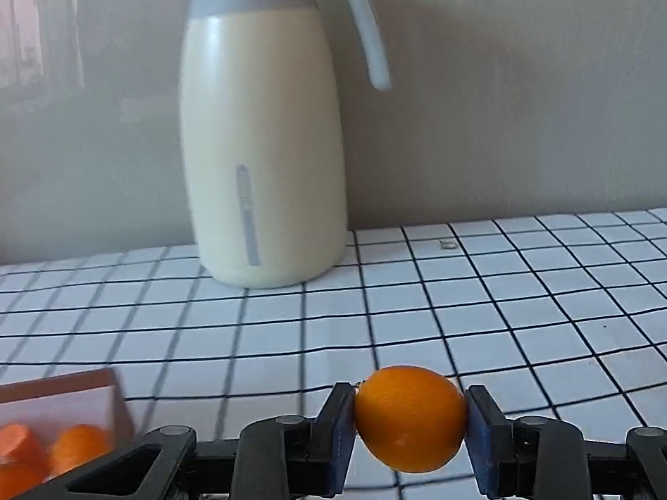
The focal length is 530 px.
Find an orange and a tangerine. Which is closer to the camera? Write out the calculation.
Orange: at (409, 412), depth ~ 13.3 cm
Tangerine: at (80, 444), depth ~ 20.5 cm
Compare the depths: 13.3 < 20.5
Answer: orange
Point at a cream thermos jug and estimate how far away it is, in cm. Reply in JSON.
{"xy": [260, 120], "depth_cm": 35.6}
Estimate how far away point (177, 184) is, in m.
0.49
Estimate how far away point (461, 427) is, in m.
0.14
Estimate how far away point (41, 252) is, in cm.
48.7
